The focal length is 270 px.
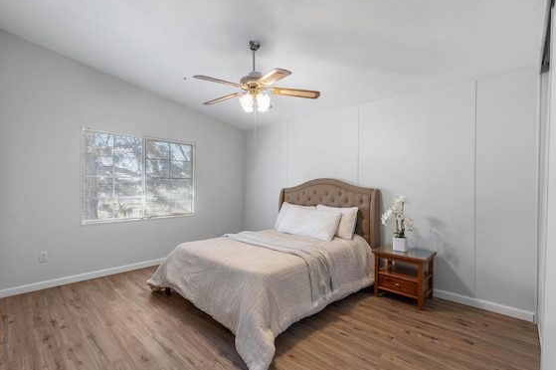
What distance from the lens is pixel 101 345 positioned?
84.1 inches

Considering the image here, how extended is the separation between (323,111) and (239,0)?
2.27m

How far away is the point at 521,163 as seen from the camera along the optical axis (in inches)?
108

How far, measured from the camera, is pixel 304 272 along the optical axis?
255cm

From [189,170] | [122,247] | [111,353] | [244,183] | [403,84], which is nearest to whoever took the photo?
[111,353]

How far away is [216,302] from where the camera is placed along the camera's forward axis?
2380 mm

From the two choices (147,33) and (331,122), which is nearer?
(147,33)

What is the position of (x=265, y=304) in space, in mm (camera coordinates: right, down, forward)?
(-104, 925, 2118)

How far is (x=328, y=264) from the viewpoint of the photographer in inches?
112

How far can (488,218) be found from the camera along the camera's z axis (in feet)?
9.52

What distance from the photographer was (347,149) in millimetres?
3925

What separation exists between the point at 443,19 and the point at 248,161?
3.83 metres

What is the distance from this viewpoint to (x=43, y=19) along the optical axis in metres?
2.67

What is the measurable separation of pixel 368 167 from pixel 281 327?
2368 millimetres

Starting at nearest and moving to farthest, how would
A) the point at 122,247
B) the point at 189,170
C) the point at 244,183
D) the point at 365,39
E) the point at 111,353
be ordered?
the point at 111,353, the point at 365,39, the point at 122,247, the point at 189,170, the point at 244,183

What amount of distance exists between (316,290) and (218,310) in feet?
3.04

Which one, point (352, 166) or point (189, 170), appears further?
point (189, 170)

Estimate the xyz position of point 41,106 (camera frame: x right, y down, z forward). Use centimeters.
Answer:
(-288, -95, 316)

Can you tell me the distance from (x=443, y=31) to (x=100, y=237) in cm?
447

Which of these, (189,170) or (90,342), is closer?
(90,342)

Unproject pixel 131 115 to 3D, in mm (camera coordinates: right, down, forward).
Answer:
(-2163, -1020, 3916)

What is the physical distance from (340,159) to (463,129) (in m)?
1.46

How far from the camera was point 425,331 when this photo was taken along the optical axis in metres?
2.49
